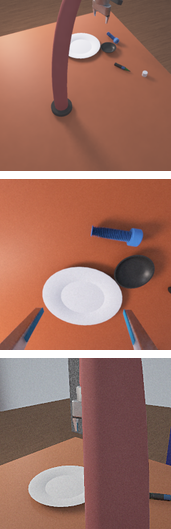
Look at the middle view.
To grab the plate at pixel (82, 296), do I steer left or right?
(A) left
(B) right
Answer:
(A)
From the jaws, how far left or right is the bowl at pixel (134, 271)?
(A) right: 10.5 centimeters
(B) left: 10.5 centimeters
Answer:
(A)
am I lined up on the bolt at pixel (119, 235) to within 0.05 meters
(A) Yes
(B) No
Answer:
(B)
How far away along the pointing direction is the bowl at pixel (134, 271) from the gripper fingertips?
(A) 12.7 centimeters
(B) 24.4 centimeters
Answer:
(A)
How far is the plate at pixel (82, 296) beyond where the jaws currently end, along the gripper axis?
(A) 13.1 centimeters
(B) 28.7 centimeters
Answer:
(A)
